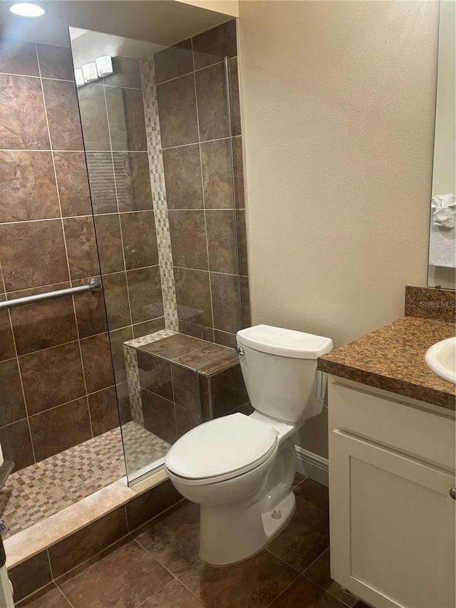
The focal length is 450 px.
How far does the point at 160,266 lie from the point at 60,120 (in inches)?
34.9

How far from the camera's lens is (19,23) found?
1.87m

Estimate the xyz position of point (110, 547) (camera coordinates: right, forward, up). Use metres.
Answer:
(-0.48, 1.87, -1.00)

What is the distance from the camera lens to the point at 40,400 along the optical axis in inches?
93.3

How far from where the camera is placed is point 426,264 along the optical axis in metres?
1.58

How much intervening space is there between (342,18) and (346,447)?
1479mm

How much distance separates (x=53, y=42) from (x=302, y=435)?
7.29ft

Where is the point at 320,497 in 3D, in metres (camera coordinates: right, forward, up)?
(0.42, 2.07, -0.89)

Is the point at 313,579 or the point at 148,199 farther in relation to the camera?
the point at 148,199

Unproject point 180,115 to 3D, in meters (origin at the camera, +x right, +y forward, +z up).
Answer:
(-0.23, 2.16, 0.90)

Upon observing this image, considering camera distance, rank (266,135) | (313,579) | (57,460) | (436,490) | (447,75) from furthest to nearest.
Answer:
1. (57,460)
2. (266,135)
3. (313,579)
4. (447,75)
5. (436,490)

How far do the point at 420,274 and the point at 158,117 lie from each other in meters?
1.37

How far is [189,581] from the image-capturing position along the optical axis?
1.69 meters

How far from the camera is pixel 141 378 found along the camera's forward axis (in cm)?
215

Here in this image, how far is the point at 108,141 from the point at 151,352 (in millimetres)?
957

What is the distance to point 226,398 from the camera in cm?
221

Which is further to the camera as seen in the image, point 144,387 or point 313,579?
point 144,387

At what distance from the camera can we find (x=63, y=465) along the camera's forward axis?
92.4 inches

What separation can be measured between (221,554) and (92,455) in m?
0.97

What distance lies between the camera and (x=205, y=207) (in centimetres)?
224

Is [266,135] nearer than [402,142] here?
No

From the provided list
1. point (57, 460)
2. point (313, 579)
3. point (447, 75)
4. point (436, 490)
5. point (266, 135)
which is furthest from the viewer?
point (57, 460)

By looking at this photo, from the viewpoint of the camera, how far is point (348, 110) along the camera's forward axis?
5.52 ft
